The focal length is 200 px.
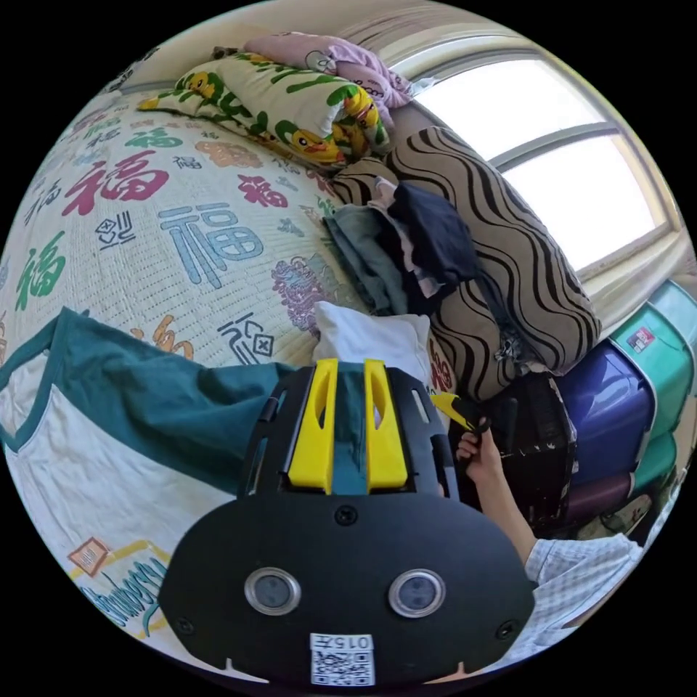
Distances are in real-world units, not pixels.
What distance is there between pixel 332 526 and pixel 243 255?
42.4 centimetres

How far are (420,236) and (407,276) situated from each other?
0.14 meters

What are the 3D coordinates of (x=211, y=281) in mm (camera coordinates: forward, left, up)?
(272, 224, 119)

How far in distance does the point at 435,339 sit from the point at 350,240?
1.915 ft

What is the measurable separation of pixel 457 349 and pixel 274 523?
97.6 cm

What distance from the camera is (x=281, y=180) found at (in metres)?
0.52

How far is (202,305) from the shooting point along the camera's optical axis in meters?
0.25

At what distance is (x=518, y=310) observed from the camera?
2.364 ft

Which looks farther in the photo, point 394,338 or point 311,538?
point 394,338

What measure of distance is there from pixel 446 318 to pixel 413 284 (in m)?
0.38

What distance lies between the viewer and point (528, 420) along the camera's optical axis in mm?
652

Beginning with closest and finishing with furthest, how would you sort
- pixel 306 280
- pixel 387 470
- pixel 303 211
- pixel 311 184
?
1. pixel 387 470
2. pixel 306 280
3. pixel 303 211
4. pixel 311 184

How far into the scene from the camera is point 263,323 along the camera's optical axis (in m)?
0.32

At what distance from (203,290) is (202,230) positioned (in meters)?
0.14

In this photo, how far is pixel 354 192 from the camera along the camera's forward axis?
73.1 cm

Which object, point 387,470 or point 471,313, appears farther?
point 471,313

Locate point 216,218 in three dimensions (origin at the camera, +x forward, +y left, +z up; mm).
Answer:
(308, 273, 279)

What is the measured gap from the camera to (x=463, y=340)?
2.768 feet

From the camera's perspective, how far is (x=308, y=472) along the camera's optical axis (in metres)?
0.06

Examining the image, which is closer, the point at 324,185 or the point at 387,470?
the point at 387,470

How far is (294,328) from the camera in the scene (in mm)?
362

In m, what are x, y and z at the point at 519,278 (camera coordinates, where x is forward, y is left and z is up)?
(0.658, -0.721, 0.328)

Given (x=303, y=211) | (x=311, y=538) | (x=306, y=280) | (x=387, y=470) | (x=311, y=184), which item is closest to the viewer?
(x=311, y=538)
